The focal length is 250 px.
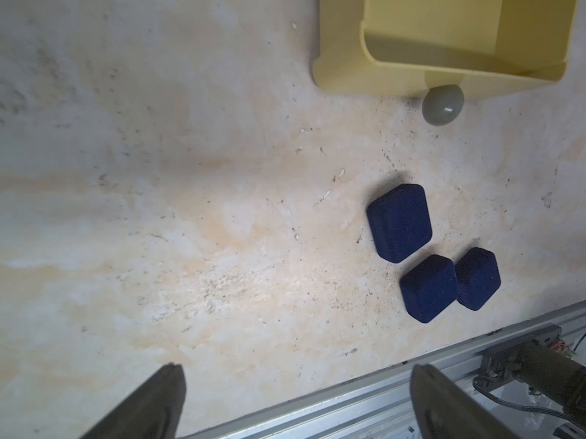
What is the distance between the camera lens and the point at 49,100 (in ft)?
0.445

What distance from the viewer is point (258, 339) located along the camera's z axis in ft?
0.695

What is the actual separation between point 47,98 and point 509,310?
1.799 feet

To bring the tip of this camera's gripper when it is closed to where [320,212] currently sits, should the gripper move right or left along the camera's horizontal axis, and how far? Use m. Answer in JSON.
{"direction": "right", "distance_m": 0.025}

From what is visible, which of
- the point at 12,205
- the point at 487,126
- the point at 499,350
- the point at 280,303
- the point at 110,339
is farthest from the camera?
the point at 499,350

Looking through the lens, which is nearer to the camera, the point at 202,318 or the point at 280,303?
the point at 202,318

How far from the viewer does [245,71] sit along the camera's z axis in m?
0.171

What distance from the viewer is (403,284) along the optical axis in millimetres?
263

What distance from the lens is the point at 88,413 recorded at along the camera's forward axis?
16.8 centimetres

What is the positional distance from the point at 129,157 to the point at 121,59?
51 millimetres

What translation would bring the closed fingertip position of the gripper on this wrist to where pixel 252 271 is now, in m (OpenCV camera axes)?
(-0.032, -0.015, 0.106)

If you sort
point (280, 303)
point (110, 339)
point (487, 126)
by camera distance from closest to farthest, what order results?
point (110, 339) < point (280, 303) < point (487, 126)

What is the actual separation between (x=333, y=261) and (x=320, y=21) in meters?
0.174

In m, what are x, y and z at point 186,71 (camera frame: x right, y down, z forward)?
(-0.067, -0.087, 0.158)

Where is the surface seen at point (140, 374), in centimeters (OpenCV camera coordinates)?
(-11.6, 11.0, 17.8)

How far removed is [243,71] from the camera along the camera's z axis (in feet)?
0.560

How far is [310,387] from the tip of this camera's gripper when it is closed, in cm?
18.7

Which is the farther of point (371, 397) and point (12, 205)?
point (371, 397)

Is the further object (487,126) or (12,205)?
(487,126)

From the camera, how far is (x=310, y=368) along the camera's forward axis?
241 millimetres

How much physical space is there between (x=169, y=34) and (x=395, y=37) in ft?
0.557

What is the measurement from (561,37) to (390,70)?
0.170 metres

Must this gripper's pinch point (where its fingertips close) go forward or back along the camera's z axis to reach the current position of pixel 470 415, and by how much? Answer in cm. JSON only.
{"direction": "back", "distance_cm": 2.9}

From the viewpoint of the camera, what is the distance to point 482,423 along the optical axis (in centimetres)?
6.1

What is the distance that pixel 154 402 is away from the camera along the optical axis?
7.1 cm

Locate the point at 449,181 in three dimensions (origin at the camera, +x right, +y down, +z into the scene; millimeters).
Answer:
(168, -37, 268)

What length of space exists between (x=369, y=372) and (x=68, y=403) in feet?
0.898
